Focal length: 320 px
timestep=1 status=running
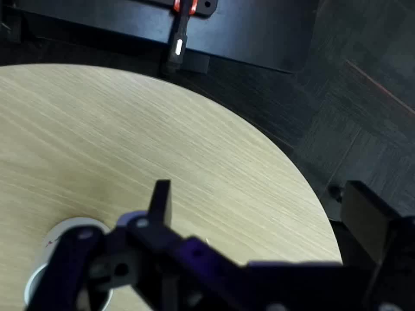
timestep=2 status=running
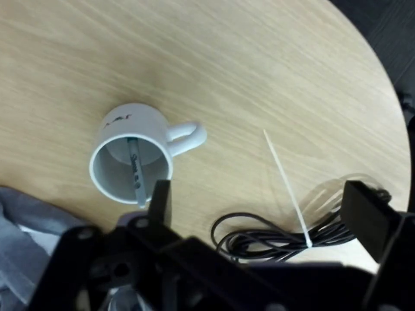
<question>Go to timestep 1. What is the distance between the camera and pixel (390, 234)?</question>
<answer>As far as I can tell, pixel (390, 234) is 12.5 centimetres from the camera.</answer>
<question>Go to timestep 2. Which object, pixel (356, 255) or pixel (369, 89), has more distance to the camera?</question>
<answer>Between pixel (356, 255) and pixel (369, 89), the object deeper in the scene is pixel (356, 255).</answer>
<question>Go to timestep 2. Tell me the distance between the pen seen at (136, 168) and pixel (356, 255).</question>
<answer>In the real scene, the pen seen at (136, 168) and pixel (356, 255) are separated by 44.9 centimetres, point to point.</answer>
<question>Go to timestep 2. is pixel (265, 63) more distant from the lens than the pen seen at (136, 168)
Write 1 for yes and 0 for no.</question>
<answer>1</answer>
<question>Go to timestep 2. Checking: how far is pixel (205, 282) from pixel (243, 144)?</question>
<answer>In the real scene, pixel (205, 282) and pixel (243, 144) are separated by 39.5 centimetres, point to point.</answer>
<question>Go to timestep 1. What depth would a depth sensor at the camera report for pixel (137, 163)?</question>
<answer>Measured from the camera, pixel (137, 163) is 44.0 centimetres away.</answer>
